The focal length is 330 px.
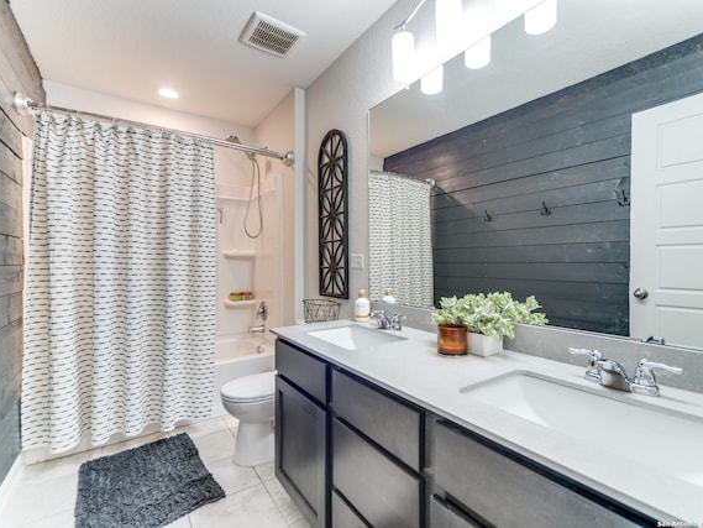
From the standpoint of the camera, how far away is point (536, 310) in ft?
3.73

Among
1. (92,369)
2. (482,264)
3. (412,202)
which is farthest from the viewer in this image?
(92,369)

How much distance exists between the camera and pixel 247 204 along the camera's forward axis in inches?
135

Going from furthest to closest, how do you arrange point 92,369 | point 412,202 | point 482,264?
point 92,369
point 412,202
point 482,264

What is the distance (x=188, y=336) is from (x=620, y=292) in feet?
7.51

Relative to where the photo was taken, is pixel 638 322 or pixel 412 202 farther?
pixel 412 202

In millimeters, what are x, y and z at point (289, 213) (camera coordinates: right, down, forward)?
(-497, -414, 2727)

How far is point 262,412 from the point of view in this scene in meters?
1.82

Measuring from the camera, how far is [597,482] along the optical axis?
1.56 ft

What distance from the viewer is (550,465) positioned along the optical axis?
533mm

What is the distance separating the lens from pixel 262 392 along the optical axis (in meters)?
1.82

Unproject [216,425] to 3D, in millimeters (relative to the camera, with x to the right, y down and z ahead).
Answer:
(-920, 1113, 2329)

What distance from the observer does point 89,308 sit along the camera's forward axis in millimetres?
1984

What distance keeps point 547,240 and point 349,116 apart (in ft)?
4.92

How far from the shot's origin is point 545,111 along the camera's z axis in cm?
112

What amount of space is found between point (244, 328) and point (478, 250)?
2.67 metres

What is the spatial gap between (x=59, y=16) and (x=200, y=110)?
118cm

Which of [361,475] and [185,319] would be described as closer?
[361,475]

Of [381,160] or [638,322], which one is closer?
[638,322]

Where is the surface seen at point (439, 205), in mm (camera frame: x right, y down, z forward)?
(403, -265, 1492)

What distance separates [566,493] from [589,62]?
1197mm

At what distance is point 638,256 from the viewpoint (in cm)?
90

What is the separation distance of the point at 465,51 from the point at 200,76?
197 centimetres
